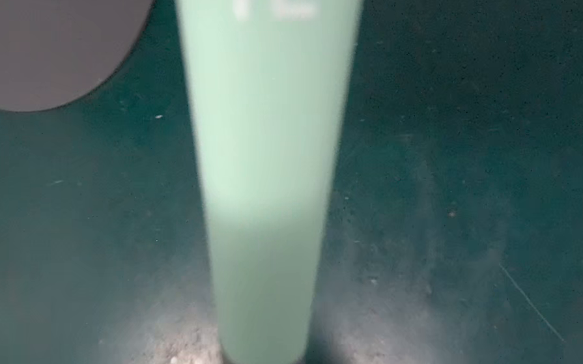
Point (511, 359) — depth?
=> 181 mm
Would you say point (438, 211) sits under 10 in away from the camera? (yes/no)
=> Yes
